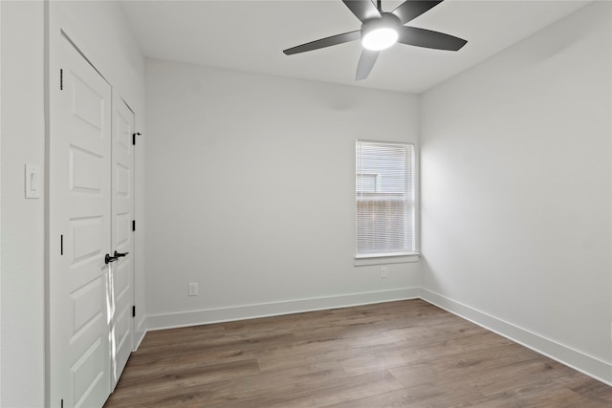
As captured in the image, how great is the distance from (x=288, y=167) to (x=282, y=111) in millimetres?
680

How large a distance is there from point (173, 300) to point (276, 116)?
7.80ft

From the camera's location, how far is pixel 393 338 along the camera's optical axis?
2807 millimetres

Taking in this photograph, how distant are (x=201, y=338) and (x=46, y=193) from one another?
212 centimetres

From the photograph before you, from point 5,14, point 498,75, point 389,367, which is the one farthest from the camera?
point 498,75

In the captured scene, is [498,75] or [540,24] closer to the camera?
[540,24]

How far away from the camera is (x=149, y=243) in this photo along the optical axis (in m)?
3.01

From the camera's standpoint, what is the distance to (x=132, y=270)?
2.56 m

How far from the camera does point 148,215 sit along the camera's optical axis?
9.85ft

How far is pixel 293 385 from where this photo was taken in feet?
6.86

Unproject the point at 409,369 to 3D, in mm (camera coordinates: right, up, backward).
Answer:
(829, -1322, -2287)

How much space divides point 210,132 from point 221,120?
0.18 meters

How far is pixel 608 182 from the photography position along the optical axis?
2107 mm

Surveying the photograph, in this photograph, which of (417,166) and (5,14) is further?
(417,166)

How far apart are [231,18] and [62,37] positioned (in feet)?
4.57

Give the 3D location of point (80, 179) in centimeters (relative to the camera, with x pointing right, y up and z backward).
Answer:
(-120, 13, -153)

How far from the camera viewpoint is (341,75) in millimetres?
3436

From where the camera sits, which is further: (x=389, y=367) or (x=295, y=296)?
(x=295, y=296)

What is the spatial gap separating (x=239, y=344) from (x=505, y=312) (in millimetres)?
2642

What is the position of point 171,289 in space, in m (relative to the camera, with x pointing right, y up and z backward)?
(-1.44, -0.91, -3.08)

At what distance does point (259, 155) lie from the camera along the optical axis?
336 centimetres

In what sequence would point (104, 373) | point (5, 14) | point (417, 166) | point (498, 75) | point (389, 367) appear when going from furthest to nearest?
point (417, 166)
point (498, 75)
point (389, 367)
point (104, 373)
point (5, 14)

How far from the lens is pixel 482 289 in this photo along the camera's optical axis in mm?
3111
